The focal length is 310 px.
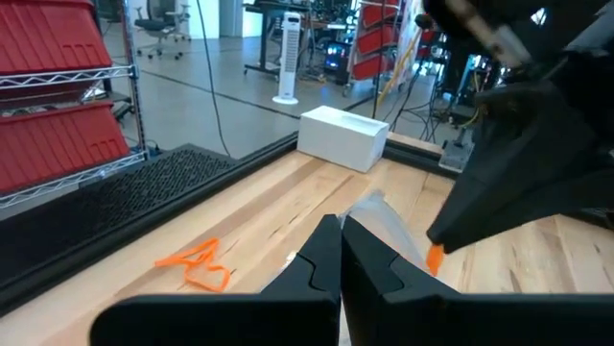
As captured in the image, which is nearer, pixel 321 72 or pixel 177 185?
pixel 177 185

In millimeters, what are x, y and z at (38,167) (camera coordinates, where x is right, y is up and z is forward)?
(-858, 26, 975)

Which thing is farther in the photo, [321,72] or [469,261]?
[321,72]

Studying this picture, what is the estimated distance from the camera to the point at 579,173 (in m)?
0.129

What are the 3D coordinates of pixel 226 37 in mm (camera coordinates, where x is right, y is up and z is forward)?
(-1388, 2317, 5201)

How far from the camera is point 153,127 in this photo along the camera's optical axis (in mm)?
2575

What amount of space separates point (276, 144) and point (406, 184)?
0.269 meters

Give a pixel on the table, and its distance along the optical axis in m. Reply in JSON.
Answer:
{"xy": [259, 226], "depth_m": 0.432}

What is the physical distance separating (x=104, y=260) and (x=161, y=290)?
8.4 centimetres

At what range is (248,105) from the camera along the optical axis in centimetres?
340.8

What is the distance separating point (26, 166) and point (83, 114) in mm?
249

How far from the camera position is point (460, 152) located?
69.3 centimetres

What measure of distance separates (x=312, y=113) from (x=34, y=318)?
0.510 meters

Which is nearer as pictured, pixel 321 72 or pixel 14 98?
pixel 14 98

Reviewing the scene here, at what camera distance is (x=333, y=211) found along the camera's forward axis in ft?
1.590

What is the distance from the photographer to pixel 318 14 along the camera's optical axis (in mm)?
4540

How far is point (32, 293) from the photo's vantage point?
29.0 centimetres

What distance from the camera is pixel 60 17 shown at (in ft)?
3.048
